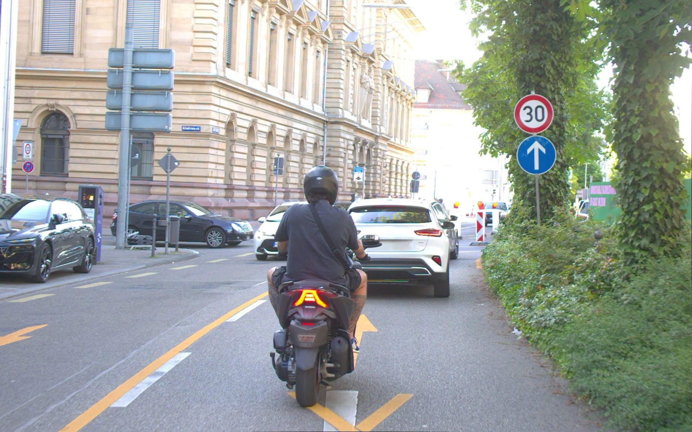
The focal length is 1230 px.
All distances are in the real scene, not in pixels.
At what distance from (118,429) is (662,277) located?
425cm

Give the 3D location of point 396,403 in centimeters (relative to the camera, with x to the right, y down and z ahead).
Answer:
(39, 142, 915)

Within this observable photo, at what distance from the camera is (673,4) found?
1104 cm

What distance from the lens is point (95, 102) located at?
46.5m

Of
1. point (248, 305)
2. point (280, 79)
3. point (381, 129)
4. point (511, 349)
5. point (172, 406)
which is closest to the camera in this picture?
point (172, 406)

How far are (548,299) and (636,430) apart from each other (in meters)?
6.44

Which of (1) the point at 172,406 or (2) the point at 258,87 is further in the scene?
(2) the point at 258,87

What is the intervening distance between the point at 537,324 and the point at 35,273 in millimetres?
10585

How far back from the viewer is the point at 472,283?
21.5 m

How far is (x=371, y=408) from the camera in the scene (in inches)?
348

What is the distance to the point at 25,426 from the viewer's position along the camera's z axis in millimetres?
8235

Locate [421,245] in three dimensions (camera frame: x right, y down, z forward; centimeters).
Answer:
(112, 48, 1761)

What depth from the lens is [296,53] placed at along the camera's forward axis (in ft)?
190

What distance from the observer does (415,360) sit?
11482mm

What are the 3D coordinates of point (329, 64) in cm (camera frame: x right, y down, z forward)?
(-78, -784, 6634)

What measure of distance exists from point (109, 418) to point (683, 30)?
550 centimetres

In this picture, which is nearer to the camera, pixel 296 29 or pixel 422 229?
pixel 422 229

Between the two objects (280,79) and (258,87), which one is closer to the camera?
(258,87)

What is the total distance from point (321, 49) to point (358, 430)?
5611 cm

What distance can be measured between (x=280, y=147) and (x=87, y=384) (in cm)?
4667

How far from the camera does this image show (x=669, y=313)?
8694 mm

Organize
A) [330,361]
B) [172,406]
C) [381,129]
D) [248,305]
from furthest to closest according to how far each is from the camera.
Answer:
[381,129] > [248,305] > [172,406] > [330,361]

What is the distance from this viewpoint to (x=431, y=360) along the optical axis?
37.9ft
